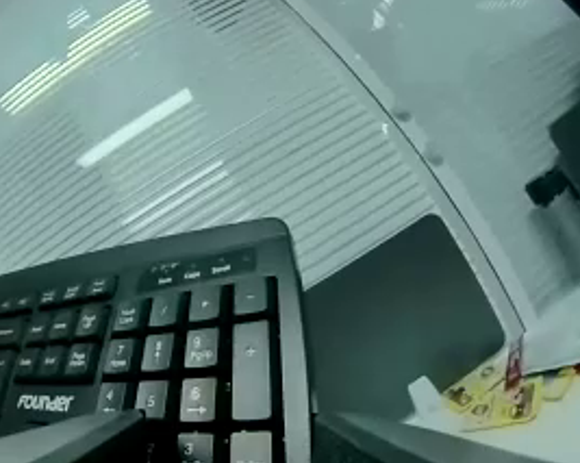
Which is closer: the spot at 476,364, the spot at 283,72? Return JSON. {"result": "spot at 476,364"}
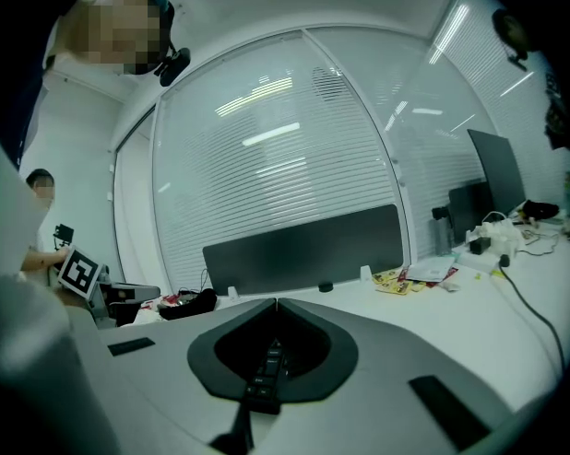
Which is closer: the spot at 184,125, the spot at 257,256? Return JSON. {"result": "spot at 257,256"}
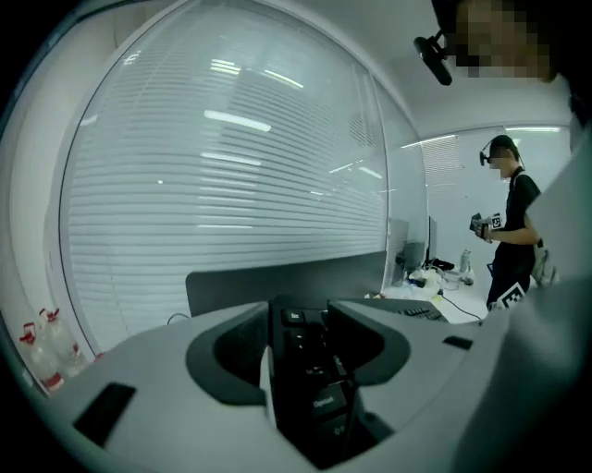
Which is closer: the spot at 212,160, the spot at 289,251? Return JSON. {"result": "spot at 212,160"}
